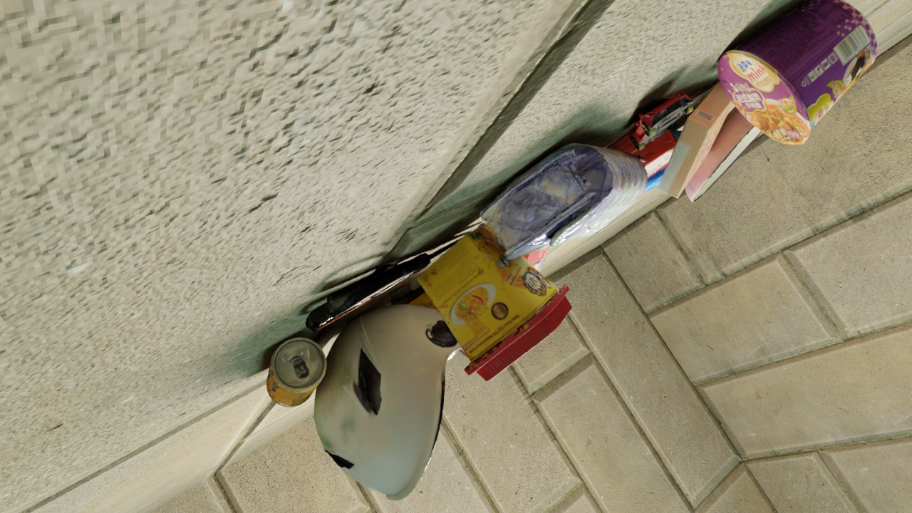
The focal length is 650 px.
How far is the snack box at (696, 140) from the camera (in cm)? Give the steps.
Opposite edges: (723, 89), (664, 192)
True span across the line of sight ≈ 13.0 cm
Span in the image = √((723 − 664)² + (192 − 89)²) = 119 px
Distance from the camera = focal length × true span ÷ span in the image = 650 × 13.0 ÷ 119 = 71.0 cm
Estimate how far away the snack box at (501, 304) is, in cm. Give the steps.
Opposite edges: (465, 354), (552, 283)
True span across the line of sight ≈ 14.2 cm
Span in the image = √((552 − 465)² + (354 − 283)²) = 112 px
Distance from the camera = focal length × true span ÷ span in the image = 650 × 14.2 ÷ 112 = 82.4 cm
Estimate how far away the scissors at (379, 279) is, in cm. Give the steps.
Opposite edges: (305, 324), (471, 228)
True span across the line of sight ≈ 19.2 cm
Span in the image = √((471 − 305)² + (324 − 228)²) = 192 px
Distance from the camera = focal length × true span ÷ span in the image = 650 × 19.2 ÷ 192 = 65.0 cm
